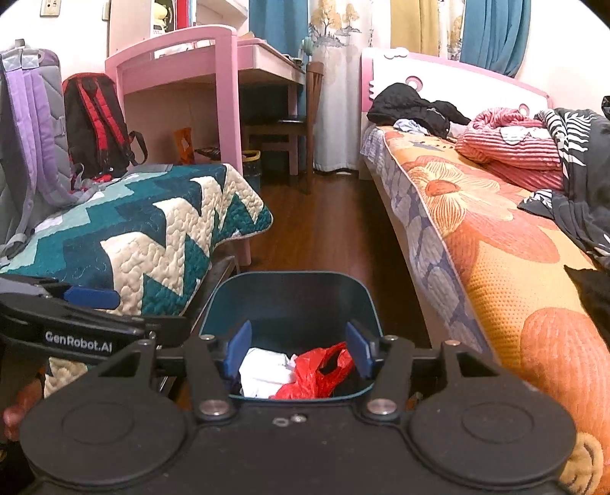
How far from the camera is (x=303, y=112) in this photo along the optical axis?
1.655 m

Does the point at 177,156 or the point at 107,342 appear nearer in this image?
the point at 107,342

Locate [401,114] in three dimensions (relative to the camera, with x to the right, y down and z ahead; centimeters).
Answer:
(52.2, -73.6, 124.7)

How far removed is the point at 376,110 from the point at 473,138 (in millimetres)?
798

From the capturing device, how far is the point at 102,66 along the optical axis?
0.610m

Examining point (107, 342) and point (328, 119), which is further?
point (328, 119)

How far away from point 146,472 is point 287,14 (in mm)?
2004

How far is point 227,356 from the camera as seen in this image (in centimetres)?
8.5

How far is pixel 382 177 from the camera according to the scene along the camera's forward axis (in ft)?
3.125

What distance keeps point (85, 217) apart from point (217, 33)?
22.83 inches

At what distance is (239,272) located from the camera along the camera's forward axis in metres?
0.867

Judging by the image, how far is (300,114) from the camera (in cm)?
167.0

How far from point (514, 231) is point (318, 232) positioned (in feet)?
2.895

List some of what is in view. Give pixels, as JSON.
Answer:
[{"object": "pink desk", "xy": [214, 76]}]

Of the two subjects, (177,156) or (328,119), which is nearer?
(177,156)

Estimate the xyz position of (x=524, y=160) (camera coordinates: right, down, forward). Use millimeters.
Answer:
(527, -230, 477)

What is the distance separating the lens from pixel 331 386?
386 millimetres

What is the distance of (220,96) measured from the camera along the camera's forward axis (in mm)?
670
